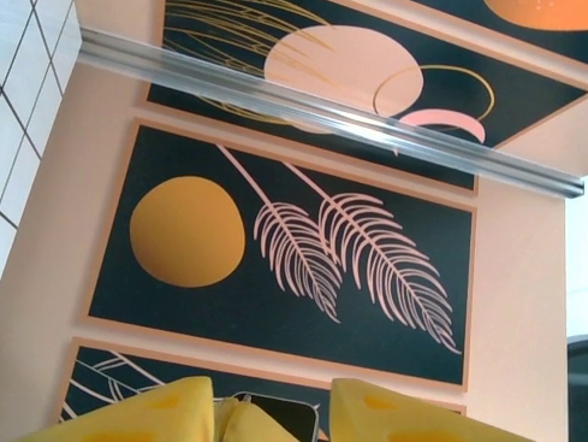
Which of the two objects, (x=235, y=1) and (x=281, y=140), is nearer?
(x=235, y=1)

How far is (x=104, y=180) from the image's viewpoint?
71.0cm

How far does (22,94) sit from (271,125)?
0.406m

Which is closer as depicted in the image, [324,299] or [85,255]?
[85,255]

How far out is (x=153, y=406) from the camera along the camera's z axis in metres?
0.076

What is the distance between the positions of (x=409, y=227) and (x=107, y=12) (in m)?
0.595

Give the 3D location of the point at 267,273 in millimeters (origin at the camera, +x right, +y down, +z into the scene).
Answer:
(-43, 84, 755)

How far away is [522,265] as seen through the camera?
891 mm

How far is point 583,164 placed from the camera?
2.931ft

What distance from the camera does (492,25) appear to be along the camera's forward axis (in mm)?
608

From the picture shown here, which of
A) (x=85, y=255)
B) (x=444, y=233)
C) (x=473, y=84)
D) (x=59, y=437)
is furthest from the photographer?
(x=444, y=233)

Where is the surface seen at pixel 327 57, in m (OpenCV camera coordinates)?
(0.049, -0.244, 0.715)

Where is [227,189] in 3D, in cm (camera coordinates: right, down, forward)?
(-10.8, -5.1, 76.9)

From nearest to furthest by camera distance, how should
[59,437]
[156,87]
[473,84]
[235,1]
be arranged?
[59,437], [235,1], [473,84], [156,87]

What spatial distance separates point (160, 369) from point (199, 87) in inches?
17.67

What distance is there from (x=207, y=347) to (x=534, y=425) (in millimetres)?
571

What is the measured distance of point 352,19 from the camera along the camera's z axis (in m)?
0.635

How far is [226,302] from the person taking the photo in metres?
0.725

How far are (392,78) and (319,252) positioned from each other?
0.295m

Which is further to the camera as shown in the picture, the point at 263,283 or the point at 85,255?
the point at 263,283

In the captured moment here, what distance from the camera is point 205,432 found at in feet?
0.279

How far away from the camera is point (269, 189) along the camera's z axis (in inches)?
31.10

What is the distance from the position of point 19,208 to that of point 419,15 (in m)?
0.568
